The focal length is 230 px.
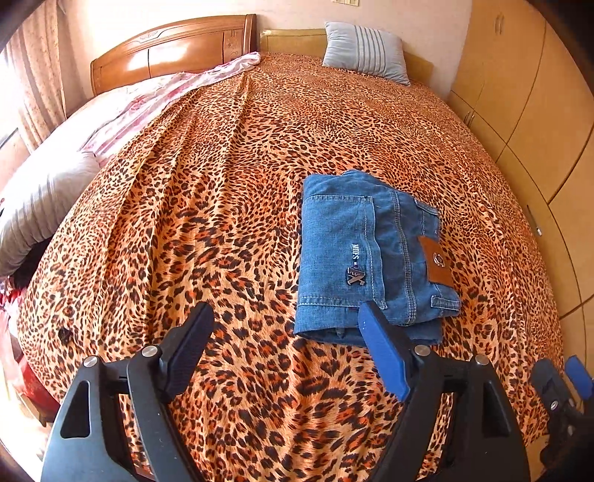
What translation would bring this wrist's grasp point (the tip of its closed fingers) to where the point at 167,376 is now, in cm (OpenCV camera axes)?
(-4.3, 1.3, -6.6)

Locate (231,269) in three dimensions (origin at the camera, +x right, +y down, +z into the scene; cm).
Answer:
(-6.7, 3.1, 26.9)

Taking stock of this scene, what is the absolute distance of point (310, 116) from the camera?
0.497m

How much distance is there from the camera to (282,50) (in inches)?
43.46

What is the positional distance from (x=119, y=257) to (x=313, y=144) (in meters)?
0.400

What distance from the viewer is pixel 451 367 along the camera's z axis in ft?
0.202

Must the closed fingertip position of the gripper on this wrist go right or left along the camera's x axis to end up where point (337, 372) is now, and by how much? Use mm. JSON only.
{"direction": "right", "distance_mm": 52}

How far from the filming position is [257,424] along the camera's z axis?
0.565 ft

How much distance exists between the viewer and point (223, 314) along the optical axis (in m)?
0.238

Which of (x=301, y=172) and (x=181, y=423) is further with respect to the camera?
(x=301, y=172)

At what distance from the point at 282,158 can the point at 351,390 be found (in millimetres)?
375

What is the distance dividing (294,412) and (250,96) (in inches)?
28.41

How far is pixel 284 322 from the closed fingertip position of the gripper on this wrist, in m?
0.117

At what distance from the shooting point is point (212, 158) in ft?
1.269

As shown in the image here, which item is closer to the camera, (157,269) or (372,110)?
(157,269)

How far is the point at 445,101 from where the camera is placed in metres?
1.120

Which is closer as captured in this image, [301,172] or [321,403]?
[321,403]

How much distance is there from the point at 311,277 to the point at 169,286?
0.166 metres

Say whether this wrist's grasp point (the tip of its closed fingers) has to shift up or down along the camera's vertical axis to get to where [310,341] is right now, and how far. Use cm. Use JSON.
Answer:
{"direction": "down", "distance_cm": 6.8}

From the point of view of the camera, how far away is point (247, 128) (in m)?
0.451

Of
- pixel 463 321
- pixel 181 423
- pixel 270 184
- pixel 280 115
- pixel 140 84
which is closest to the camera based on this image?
pixel 181 423

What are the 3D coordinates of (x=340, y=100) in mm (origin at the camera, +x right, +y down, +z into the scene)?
(163, -441, 590)

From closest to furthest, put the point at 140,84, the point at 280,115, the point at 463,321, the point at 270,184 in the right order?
the point at 463,321
the point at 270,184
the point at 280,115
the point at 140,84

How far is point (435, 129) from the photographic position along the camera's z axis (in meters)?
0.559

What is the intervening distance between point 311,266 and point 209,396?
0.173 metres

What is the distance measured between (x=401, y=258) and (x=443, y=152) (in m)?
0.453

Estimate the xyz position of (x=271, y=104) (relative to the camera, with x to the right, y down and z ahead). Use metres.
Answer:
(-0.042, -0.375, 0.531)
